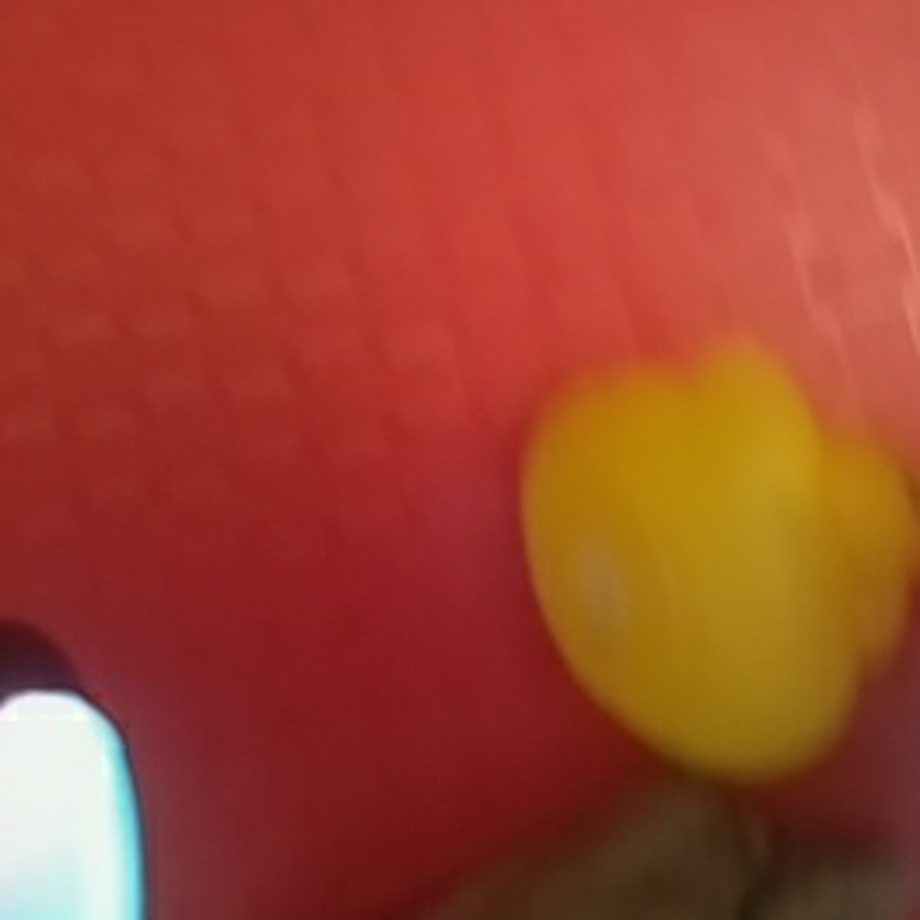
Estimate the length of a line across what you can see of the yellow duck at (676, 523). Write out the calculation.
Real size ≈ 3.5 cm
Edges: (547, 417), (863, 676)
Size in the image = √((863 − 547)² + (676 − 417)²) = 409 px
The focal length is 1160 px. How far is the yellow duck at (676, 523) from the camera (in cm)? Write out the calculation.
Distance = focal length × real size ÷ size in the image = 1160 × 3.5 ÷ 409 = 9.9 cm
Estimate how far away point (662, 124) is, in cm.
11.1
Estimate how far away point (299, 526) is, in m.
0.111
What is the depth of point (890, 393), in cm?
10.6
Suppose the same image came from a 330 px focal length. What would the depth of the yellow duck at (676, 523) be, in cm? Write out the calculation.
Distance = focal length × real size ÷ size in the image = 330 × 3.5 ÷ 409 = 2.8 cm
